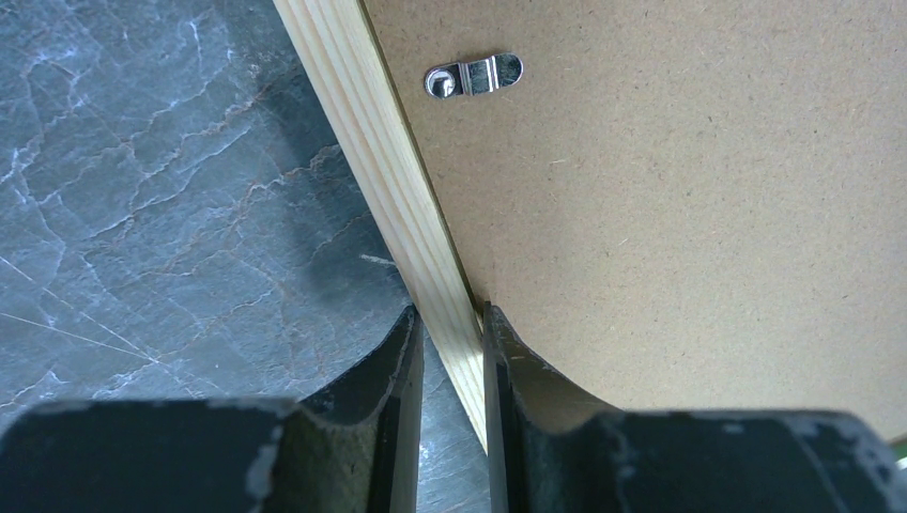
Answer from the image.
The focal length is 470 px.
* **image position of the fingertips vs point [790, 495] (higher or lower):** Higher
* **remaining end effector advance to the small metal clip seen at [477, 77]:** 3.0 cm
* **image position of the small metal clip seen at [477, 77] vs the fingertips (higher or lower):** Higher
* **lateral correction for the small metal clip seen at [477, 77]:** Right by 0.6 cm
